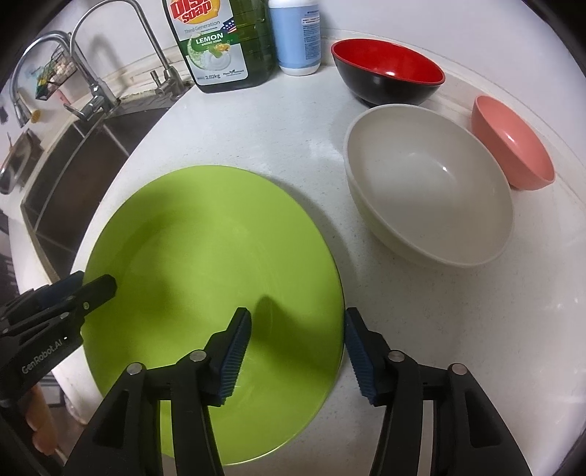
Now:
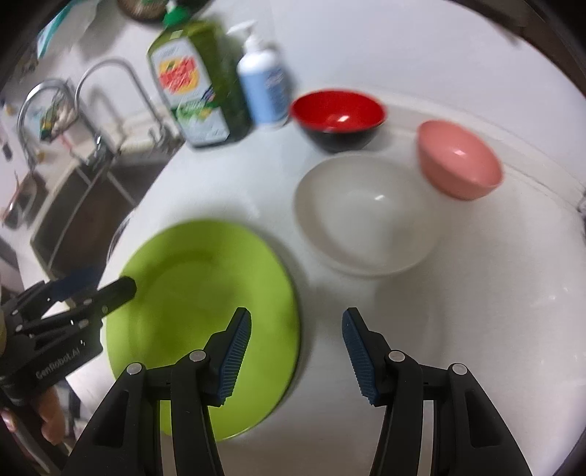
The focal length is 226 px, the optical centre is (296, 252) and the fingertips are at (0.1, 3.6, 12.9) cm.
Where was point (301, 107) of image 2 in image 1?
[342, 50]
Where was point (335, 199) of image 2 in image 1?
[391, 157]
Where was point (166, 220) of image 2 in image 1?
[160, 170]
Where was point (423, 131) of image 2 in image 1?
[479, 104]
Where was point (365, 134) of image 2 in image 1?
[417, 92]
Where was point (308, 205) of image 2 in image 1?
[361, 158]
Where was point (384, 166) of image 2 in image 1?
[450, 127]
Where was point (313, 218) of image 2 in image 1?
[364, 175]
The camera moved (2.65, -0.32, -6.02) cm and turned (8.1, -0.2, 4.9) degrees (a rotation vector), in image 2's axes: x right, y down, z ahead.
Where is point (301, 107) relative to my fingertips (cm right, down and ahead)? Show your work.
Same point in image 1: (342, 50)
Lens distortion: too large to triangulate
Depth by eye ≈ 25.8 cm
Right of the camera ≈ 0.7 cm
Down from the camera ≈ -19.4 cm
Offset = (right, down, depth) - fingertips = (0.7, -19.4, 25.8) - (0.1, 3.6, 12.9) = (0.6, -23.0, 12.9) cm
Between the fingers? no
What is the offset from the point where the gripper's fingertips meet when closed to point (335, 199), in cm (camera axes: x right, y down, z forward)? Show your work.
Same point in image 1: (391, 157)
Lens distortion: too large to triangulate
Depth by eye ≈ 22.6 cm
Right of the camera ≈ 4.1 cm
Down from the camera ≈ -5.4 cm
Offset = (right, down, depth) - fingertips = (4.1, -5.4, 22.6) - (0.1, 3.6, 12.9) = (4.0, -9.0, 9.7) cm
Between the fingers? no
